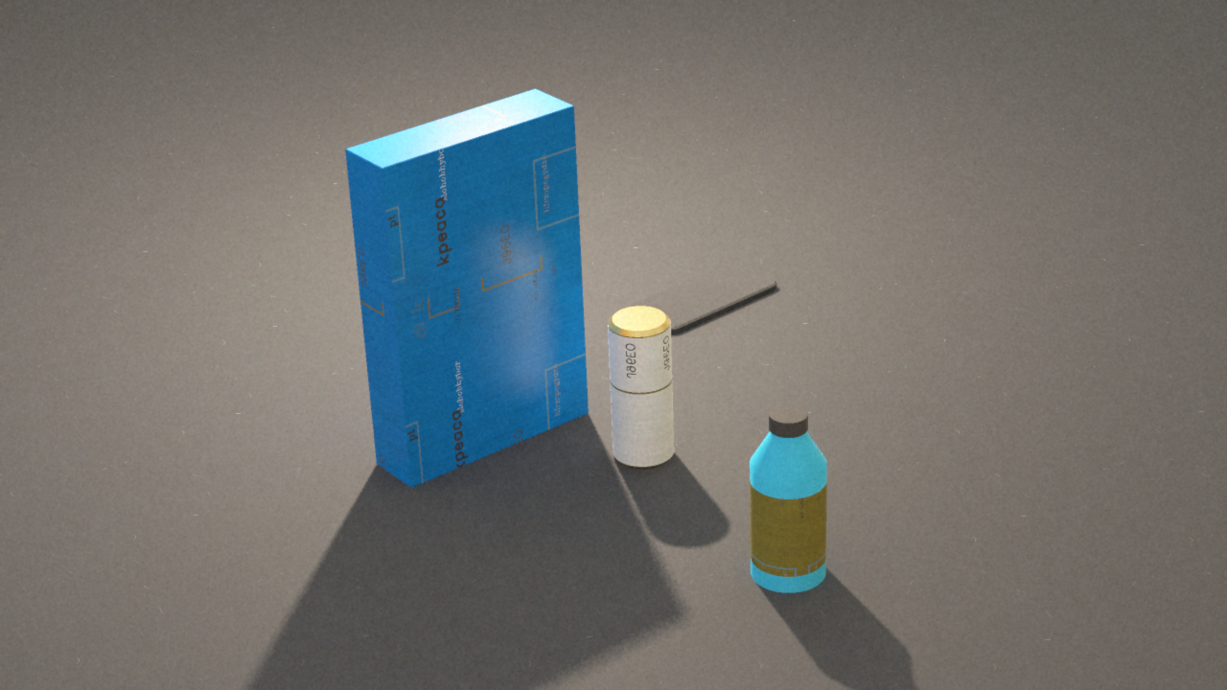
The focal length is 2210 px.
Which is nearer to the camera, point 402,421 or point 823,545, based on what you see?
point 823,545

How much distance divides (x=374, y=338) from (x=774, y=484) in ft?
1.24

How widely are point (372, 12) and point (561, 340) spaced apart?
1.16 metres

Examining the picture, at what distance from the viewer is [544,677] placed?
1.64 metres

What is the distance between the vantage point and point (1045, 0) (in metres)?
2.92

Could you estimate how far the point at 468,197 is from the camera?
71.20 inches

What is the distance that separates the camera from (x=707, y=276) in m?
2.20

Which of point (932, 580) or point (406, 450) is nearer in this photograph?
point (932, 580)

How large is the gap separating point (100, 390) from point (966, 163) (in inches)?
38.79

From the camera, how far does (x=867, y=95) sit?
2641 millimetres

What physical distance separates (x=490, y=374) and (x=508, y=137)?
21.2cm

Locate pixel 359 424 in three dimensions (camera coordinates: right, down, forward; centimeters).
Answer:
(-22.7, 7.1, 198.2)

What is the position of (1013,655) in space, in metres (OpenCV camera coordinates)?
(0.297, 0.230, 1.641)

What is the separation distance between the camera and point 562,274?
1.90 metres

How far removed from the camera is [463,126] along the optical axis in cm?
181.3

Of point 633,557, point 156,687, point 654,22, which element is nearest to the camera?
point 156,687

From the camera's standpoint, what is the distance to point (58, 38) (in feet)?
9.58
